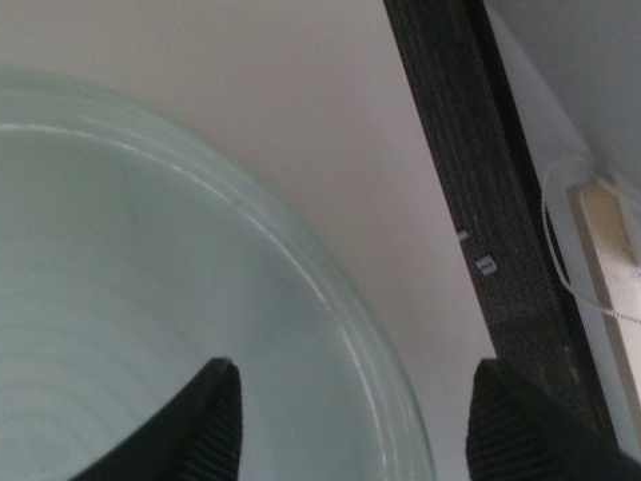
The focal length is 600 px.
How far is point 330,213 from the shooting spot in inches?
5.16

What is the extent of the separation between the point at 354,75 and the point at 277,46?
18 mm

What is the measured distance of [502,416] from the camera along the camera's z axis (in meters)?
0.099

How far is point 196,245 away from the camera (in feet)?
0.448

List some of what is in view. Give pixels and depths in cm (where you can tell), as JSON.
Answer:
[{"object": "mint green bowl", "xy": [55, 294], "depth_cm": 14.3}, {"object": "black strip", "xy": [457, 174]}]

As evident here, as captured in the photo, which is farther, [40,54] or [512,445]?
[40,54]

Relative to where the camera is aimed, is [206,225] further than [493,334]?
No

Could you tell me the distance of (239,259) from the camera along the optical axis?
136mm

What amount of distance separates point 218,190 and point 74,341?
0.167 ft

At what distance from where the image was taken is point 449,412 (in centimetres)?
13.4

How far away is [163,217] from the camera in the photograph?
5.39 inches

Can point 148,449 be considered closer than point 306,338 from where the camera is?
Yes

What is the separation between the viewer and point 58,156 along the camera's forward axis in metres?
0.139

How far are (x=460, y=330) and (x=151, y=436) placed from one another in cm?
7.2

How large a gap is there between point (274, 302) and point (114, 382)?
0.044m

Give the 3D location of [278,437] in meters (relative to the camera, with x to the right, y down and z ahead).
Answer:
(-0.010, 0.045, 0.139)

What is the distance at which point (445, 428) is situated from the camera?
5.30 inches

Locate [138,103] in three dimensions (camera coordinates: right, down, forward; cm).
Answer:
(-4.1, -3.0, 13.5)
